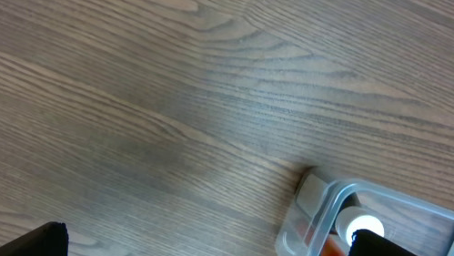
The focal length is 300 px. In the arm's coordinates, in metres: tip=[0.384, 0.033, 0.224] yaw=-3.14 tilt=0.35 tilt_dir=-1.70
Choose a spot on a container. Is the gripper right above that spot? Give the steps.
Container: pixel (421, 225)
Going straight down, the gripper lands at: (197, 142)
Offset right in the picture ~ 0.266 m
Offset up in the picture ~ -0.097 m
Picture right, in the arm's axes = (cos(yaw), sin(yaw)) = (cos(-3.14), sin(-3.14)) = (-1.000, -0.002)
Picture up, in the arm's axes = (-sin(yaw), cos(yaw)) = (0.002, -1.000)
Move = offset right * picture right + offset up * picture up = 0.266 * (-1.000, -0.002) + (-0.097) * (0.002, -1.000) = (-0.266, 0.096) m
New position = tip + move = (0.384, 0.033) + (-0.266, 0.096) = (0.118, 0.129) m
Distance to move = sqrt((-0.266)**2 + 0.096**2) = 0.283 m
Lined up (within 0.02 m)? 0.283 >= 0.02, so no
